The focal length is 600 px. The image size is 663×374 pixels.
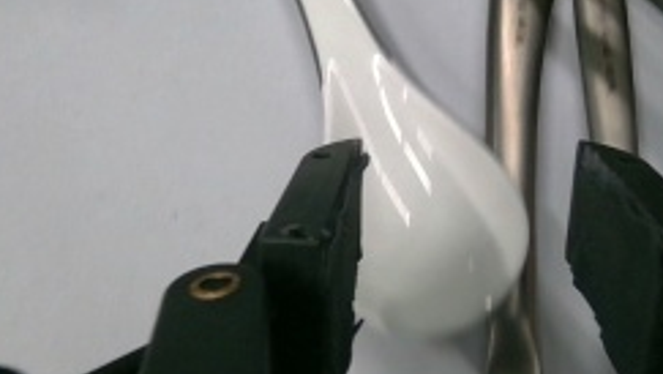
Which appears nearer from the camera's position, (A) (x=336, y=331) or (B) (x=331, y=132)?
(A) (x=336, y=331)

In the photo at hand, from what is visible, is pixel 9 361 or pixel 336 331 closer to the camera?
pixel 336 331

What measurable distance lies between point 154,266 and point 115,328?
0.02 meters

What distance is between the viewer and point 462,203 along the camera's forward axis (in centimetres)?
12.2

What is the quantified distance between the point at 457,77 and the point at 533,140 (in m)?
0.03

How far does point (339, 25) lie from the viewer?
0.491 ft

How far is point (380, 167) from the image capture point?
0.441 feet

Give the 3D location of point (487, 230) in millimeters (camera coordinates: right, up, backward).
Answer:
(31, -9, -116)

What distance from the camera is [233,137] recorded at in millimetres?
160

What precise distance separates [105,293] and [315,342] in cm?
9.8

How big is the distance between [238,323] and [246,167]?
95mm

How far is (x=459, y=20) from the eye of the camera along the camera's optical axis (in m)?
0.15

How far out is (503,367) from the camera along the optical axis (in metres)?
0.12

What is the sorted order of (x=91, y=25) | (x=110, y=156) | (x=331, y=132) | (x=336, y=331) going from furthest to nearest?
(x=91, y=25), (x=110, y=156), (x=331, y=132), (x=336, y=331)

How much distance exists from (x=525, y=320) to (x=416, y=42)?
0.08 meters

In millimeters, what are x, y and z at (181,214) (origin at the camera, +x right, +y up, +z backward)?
(-37, -7, -156)

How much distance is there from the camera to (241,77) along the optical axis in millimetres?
167

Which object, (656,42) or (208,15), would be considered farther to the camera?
(208,15)

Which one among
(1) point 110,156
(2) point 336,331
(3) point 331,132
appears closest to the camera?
(2) point 336,331

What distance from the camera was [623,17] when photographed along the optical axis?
14.1 cm

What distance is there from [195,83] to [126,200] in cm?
3.6

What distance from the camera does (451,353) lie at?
0.415ft

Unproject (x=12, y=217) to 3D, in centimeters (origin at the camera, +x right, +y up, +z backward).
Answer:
(-8.3, -0.7, -16.9)
